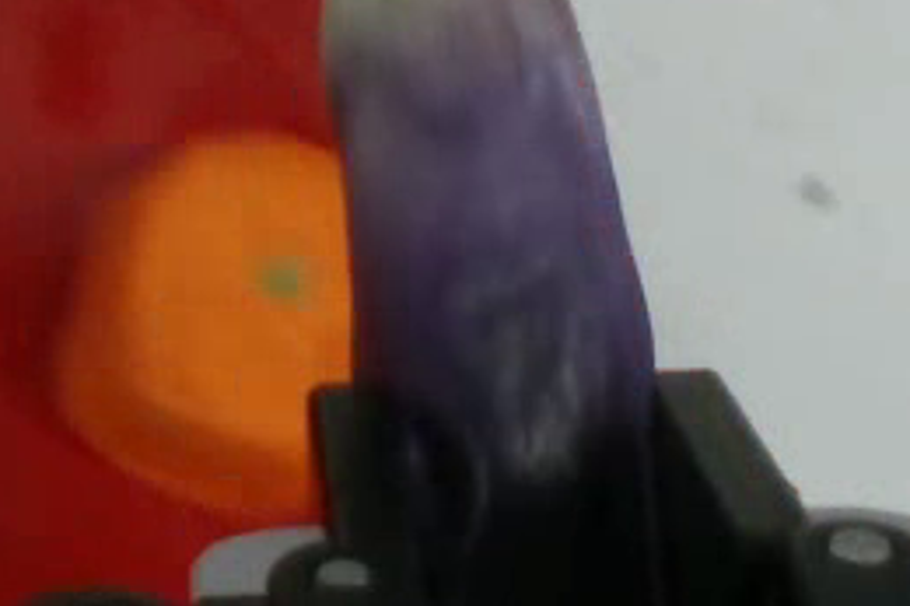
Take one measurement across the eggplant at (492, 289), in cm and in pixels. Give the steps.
Real span ~ 2.6 cm
Endpoints: (354, 311), (634, 267)
Span in pixels = sqrt((634 - 354)**2 + (311 - 267)**2) = 283 px
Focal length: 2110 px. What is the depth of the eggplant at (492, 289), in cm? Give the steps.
Distance = focal length * real span / span in pixels = 2110 * 2.6 / 283 = 19.4 cm
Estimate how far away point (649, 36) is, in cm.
39.7
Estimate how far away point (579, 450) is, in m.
0.19
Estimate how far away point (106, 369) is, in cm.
32.9
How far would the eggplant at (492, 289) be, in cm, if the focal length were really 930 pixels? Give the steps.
Distance = focal length * real span / span in pixels = 930 * 2.6 / 283 = 8.5 cm
